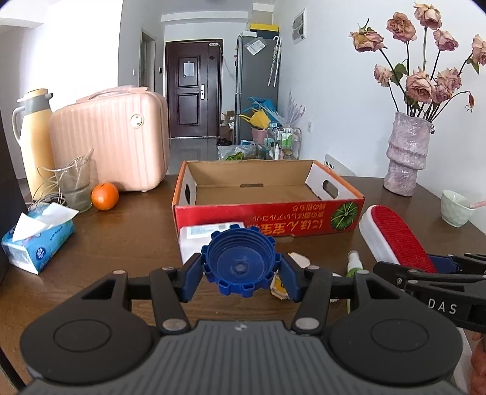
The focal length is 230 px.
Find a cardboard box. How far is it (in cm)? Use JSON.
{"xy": [213, 191], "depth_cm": 52.5}
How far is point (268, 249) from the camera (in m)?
0.151
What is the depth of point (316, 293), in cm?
7.8
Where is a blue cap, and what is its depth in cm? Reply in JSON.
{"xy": [240, 258], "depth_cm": 15.3}
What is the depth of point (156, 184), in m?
0.501
